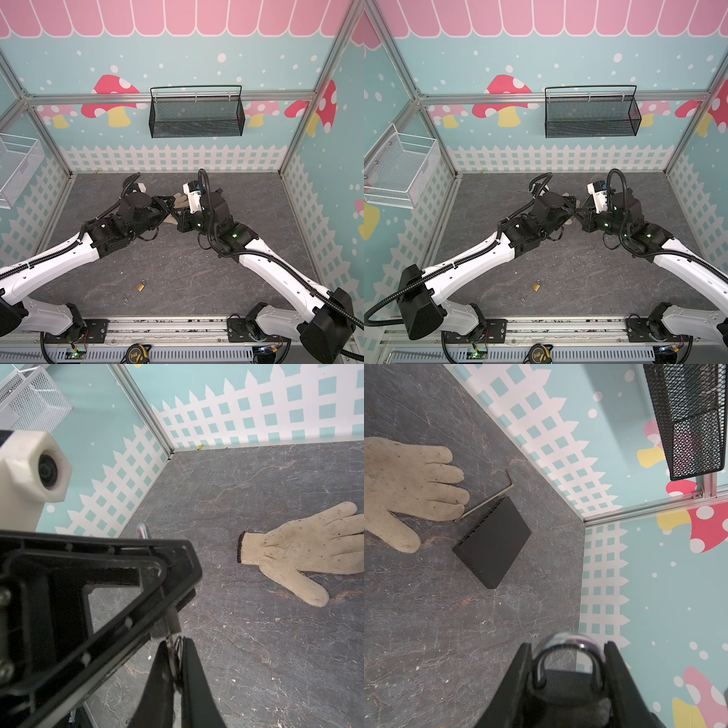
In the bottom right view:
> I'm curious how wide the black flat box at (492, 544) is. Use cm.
10
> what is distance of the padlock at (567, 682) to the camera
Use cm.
8
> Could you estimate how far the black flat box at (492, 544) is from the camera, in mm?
393
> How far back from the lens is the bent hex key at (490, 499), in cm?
43
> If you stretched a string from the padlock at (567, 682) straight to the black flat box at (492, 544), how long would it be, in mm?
348
